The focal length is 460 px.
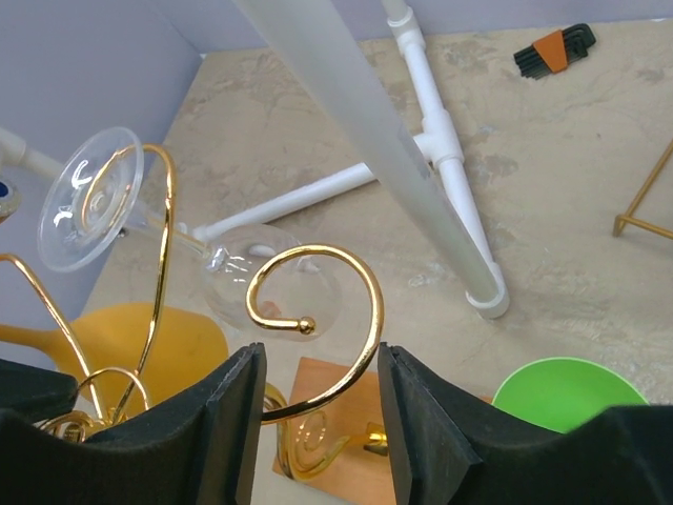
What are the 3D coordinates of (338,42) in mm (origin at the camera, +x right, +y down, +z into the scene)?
(0, -71, 156)

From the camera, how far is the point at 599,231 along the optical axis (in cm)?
42.1

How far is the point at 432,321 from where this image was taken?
1.520 feet

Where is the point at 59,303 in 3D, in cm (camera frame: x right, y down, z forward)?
(-44.3, 8.2, 71.7)

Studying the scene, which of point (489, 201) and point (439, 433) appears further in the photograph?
point (489, 201)

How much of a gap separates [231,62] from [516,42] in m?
0.473

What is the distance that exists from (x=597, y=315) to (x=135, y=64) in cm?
76.3

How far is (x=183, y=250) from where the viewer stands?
672 mm

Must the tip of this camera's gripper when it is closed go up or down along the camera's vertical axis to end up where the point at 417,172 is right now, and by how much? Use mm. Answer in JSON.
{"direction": "up", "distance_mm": 67}

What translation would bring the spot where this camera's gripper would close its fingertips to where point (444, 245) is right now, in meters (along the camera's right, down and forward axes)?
(0.073, -0.032, 0.144)

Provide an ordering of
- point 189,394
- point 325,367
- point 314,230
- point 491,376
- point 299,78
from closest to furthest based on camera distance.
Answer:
point 189,394, point 299,78, point 491,376, point 325,367, point 314,230

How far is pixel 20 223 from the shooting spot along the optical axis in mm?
662

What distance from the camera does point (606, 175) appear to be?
1.434 feet

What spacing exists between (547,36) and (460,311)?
1.064 ft

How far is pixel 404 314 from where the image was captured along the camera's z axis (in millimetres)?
480

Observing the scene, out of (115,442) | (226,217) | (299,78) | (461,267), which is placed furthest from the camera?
(226,217)

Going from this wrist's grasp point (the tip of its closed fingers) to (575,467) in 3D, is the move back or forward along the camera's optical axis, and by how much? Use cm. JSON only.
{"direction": "back", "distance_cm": 10.5}

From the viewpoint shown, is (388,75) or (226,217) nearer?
(388,75)

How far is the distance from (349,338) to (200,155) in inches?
16.42

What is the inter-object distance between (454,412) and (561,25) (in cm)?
57.2

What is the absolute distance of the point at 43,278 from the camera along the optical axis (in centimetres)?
69.6

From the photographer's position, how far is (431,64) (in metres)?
0.583

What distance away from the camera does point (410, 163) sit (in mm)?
215

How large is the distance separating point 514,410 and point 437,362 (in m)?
0.175

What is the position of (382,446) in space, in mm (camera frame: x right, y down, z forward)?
(42, 180, 422)

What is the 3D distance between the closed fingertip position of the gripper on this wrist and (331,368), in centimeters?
34.0

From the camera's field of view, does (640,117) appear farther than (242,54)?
No
